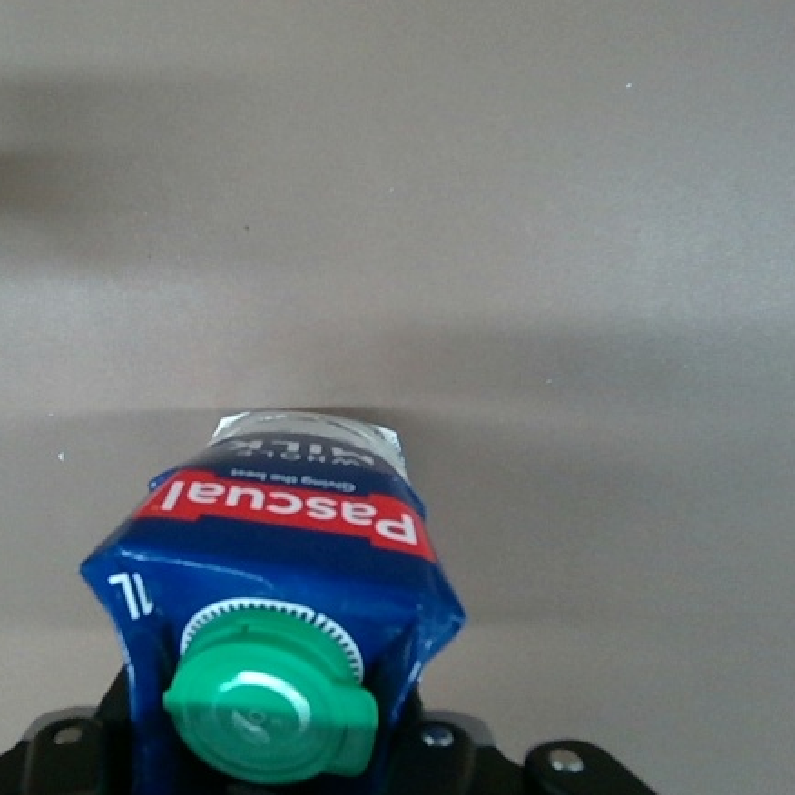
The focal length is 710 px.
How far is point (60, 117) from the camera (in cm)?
27.6
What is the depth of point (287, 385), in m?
0.30
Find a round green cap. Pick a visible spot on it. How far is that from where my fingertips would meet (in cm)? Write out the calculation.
Where the fingertips would meet: at (268, 703), depth ≈ 16.4 cm
Round green cap: at (264, 701), depth ≈ 11.1 cm
Forward = object depth - fingertip depth = 11.1 - 16.4 = -5.3 cm
Right of the fingertips ≈ 0.3 cm
Down from the fingertips ≈ -2.1 cm
Distance = sqrt(forward^2 + right^2 + down^2) = sqrt((-5.3)^2 + 0.3^2 + (-2.1)^2) = 5.7 cm
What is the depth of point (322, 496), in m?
0.14
